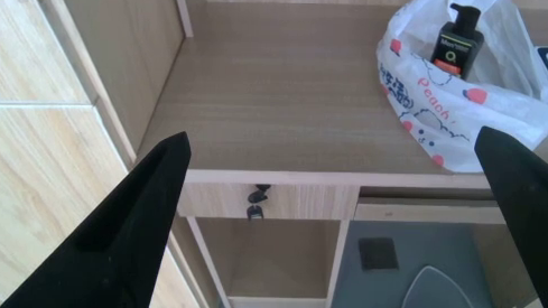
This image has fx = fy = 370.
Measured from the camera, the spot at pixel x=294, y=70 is 607 millimeters away.
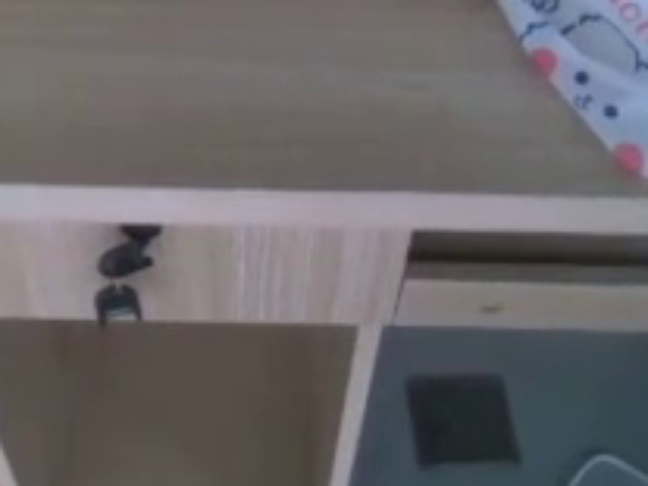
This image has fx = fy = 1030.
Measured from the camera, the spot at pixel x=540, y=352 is 1176 millimeters away.
